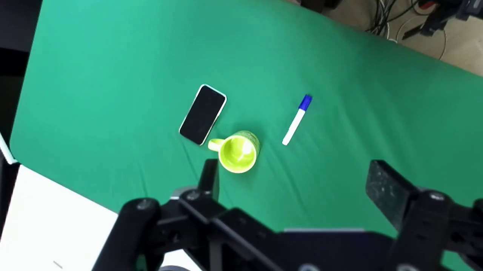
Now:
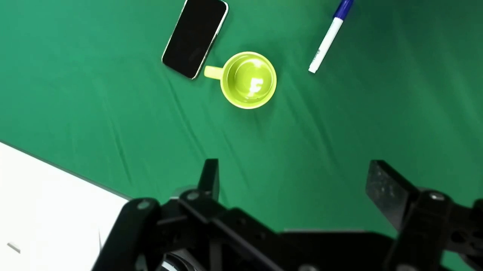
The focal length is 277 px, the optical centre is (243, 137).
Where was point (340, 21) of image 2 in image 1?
[303, 111]
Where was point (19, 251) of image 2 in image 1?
[61, 267]
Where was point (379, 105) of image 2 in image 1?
[333, 168]
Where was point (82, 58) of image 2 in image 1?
[122, 127]
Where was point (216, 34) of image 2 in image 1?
[217, 115]
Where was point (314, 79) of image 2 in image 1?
[286, 148]
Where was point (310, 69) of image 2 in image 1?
[283, 142]
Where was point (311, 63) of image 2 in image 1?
[284, 138]
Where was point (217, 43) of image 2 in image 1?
[219, 121]
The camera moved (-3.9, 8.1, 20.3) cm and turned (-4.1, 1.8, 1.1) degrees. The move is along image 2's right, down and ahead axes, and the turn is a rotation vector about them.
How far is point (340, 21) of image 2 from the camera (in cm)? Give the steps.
Match in image 1: (303, 111)
Lens distortion: small
Corrected for the turn = (303, 111) rotated by (4.1, -1.8, -1.1) degrees = (294, 90)
Disparity in y = 90 - 21 = 69 px
Pixels from centre = 90 - 137 = -47 px
Depth = (focal length * move down - pixels from centre * move ahead) / disparity = (277 * 8.1 - (-47) * 20.3) / 69 = (2243.7 - (-954.1)) / 69 = 3197.8 / 69 = 46.3 cm
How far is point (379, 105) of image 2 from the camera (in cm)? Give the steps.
Match in image 1: (333, 168)
Lens distortion: small
Corrected for the turn = (333, 168) rotated by (4.1, -1.8, -1.1) degrees = (323, 146)
Disparity in x = 323 - 379 = -56 px
Pixels from centre = 323 - 243 = 80 px
Depth = (focal length * move right - pixels from centre * move ahead) / disparity = (277 * (-3.9) - 80 * 20.3) / (-56) = (-1080.3 - 1624) / (-56) = -2704.3 / (-56) = 48.3 cm
